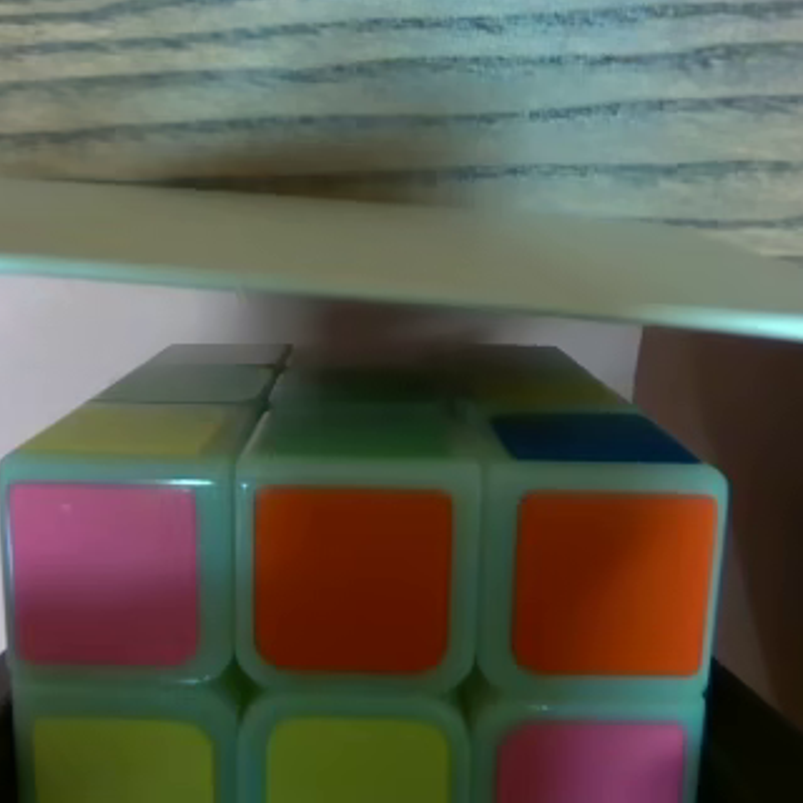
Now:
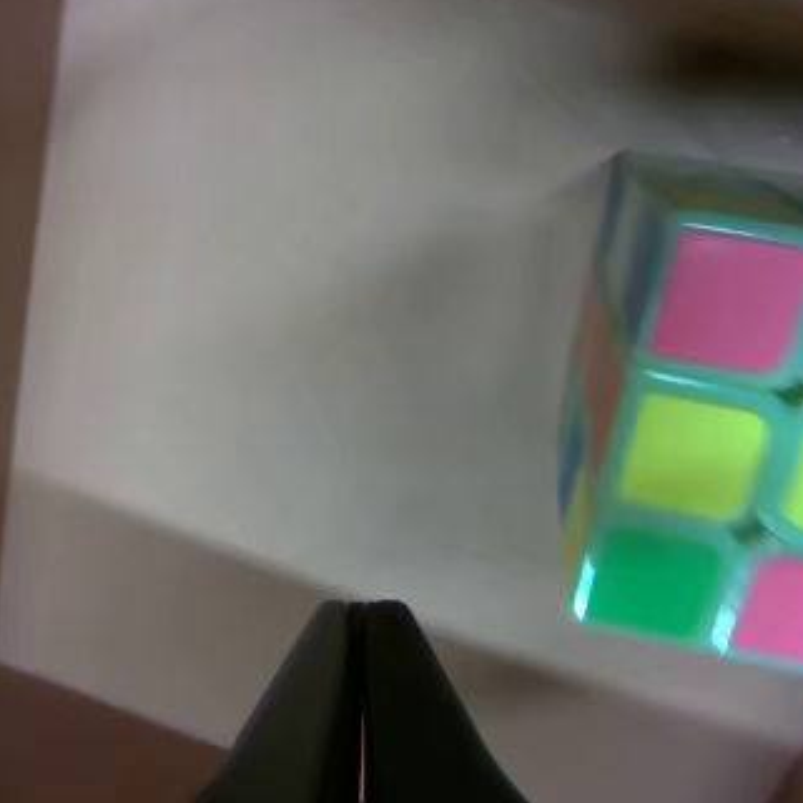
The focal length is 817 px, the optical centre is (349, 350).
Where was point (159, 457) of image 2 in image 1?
out of view
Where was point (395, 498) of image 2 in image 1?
hidden
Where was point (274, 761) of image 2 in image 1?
on the gripper
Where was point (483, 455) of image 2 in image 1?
hidden
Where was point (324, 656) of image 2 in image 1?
on the gripper
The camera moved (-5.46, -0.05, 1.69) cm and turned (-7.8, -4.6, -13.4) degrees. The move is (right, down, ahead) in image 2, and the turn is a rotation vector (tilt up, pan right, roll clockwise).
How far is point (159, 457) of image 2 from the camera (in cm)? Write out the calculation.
Same point in image 1: out of view, so can't triangulate
Depth: about 18.1 cm
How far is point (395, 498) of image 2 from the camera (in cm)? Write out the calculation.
Same point in image 1: hidden, so can't triangulate
Depth: about 17.2 cm
